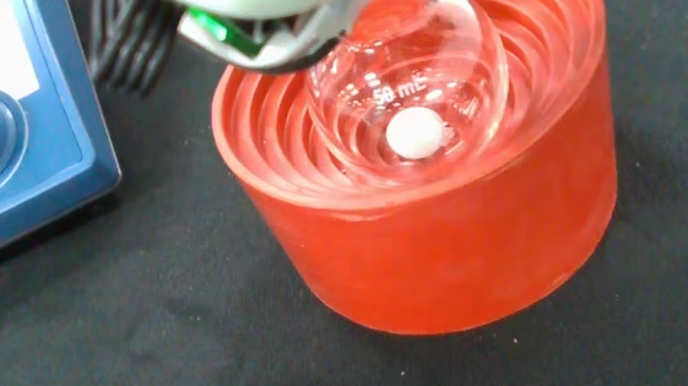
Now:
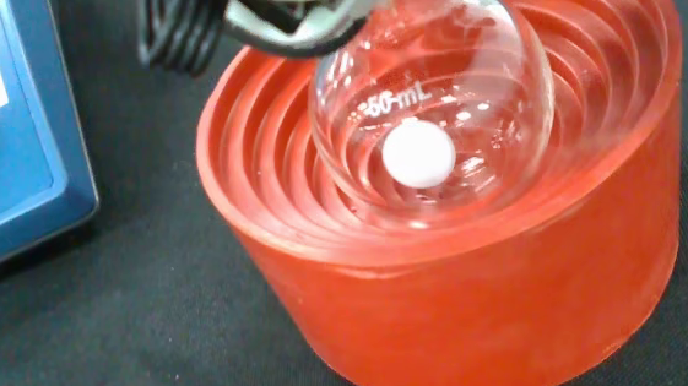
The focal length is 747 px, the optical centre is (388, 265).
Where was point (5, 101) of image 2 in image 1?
[37, 87]
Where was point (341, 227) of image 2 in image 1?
[334, 184]
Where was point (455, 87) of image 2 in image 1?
[428, 70]
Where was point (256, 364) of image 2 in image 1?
[265, 306]
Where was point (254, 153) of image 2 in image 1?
[259, 125]
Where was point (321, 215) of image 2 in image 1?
[318, 175]
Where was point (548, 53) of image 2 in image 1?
[504, 37]
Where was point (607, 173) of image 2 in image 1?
[543, 131]
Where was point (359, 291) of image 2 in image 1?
[350, 231]
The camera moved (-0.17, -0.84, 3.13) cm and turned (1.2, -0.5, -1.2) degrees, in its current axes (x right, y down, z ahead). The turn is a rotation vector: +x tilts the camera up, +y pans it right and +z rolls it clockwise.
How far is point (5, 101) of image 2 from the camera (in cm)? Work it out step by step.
In image 1: (37, 87)
Lens distortion: small
Without the rotation = (37, 87) rotated by (-1.2, 0.5, 1.2) degrees = (50, 97)
Parallax in x = 50 − 5 = 45 px
Pixels from centre = 50 − 388 = -338 px
Depth = (focal length × move right − pixels from centre × move ahead) ÷ parallax = (747 × (-0.17) − (-338) × 3.13) ÷ 45 = (-126.99 − (-1057.94)) ÷ 45 = 930.95 ÷ 45 = 20.7 cm
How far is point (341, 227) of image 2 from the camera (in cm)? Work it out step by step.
In image 1: (334, 184)
Lens distortion: small
Without the rotation = (334, 184) rotated by (-1.2, 0.5, 1.2) degrees = (342, 199)
Parallax in y = 199 − 227 = -28 px
Pixels from centre = 199 − 265 = -66 px
Depth = (focal length × move down − pixels from centre × move ahead) ÷ parallax = (747 × (-0.84) − (-66) × 3.13) ÷ (-28) = (-627.48 − (-206.58)) ÷ (-28) = -420.9 ÷ (-28) = 15.0 cm
